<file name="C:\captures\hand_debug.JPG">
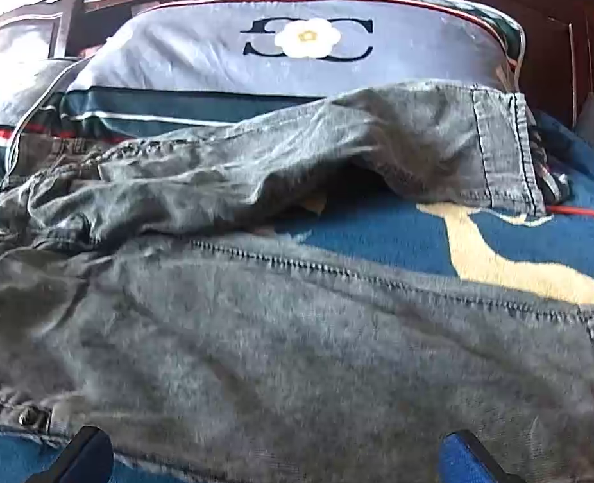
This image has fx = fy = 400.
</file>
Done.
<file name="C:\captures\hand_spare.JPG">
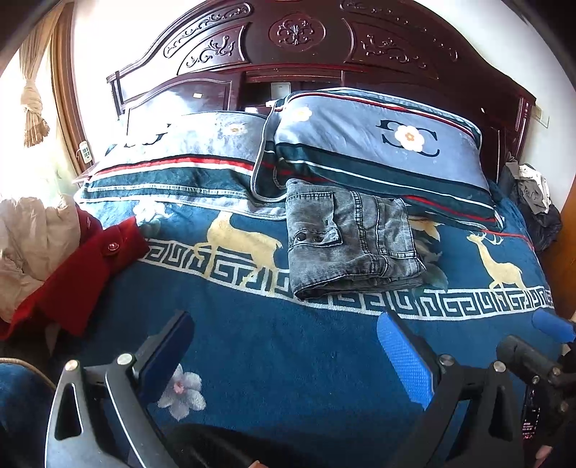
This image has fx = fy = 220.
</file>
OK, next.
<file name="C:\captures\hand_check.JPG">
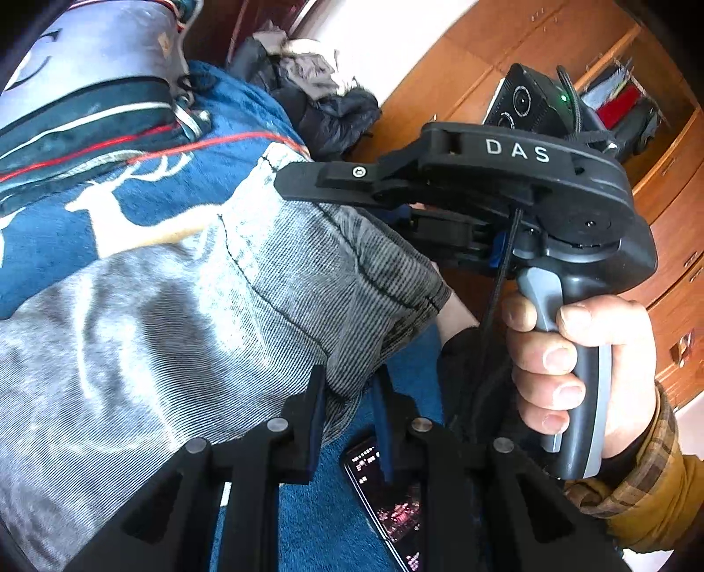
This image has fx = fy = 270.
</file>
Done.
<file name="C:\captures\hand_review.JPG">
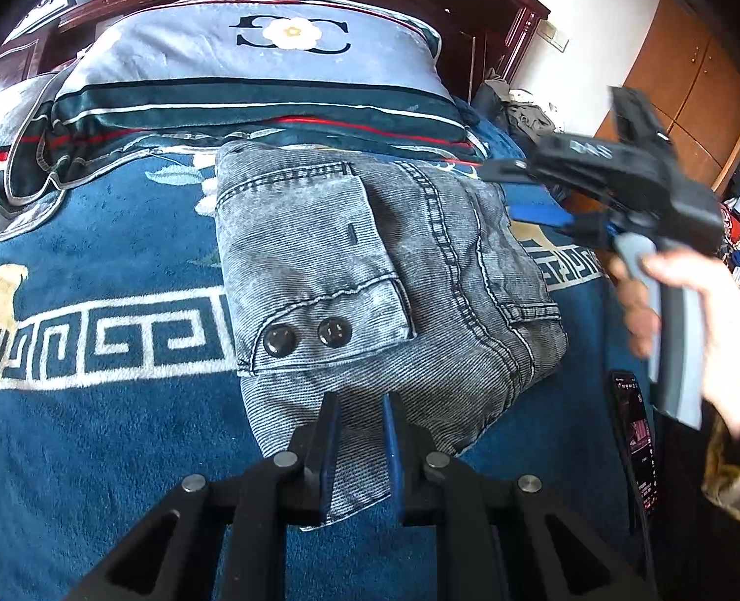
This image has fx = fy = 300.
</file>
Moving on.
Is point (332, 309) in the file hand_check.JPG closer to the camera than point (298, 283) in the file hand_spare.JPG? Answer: yes
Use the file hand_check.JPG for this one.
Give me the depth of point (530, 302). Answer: approx. 10.2 cm
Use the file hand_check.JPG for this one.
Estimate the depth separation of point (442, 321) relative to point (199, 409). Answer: approx. 24.5 cm
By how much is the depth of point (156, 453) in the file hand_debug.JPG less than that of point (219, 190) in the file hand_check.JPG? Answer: 8.7 cm
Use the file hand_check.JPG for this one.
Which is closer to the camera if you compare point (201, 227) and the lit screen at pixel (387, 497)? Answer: the lit screen at pixel (387, 497)
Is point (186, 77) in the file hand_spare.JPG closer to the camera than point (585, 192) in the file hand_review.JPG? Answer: no
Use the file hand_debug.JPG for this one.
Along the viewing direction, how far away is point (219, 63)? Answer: approx. 48.0 cm
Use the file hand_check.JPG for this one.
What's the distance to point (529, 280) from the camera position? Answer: approx. 10.0 cm
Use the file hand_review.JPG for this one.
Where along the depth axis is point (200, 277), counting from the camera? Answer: approx. 17.7 cm
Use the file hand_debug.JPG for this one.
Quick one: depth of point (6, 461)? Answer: approx. 14.0 cm
